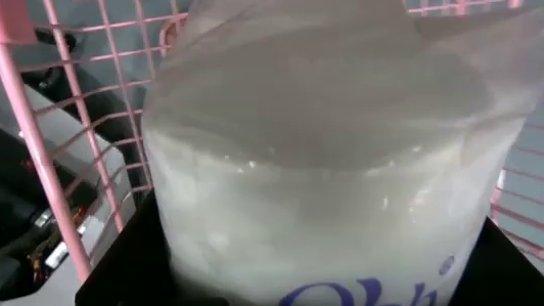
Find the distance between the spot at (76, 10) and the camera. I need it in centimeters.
Maybe 71.9 cm.
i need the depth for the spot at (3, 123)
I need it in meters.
0.595 m.
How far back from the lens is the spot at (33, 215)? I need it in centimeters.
The spot at (33, 215) sits about 68.6 cm away.
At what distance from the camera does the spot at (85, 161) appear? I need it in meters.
That's 0.641 m.
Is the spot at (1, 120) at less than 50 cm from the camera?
no
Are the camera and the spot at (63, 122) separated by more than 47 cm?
yes
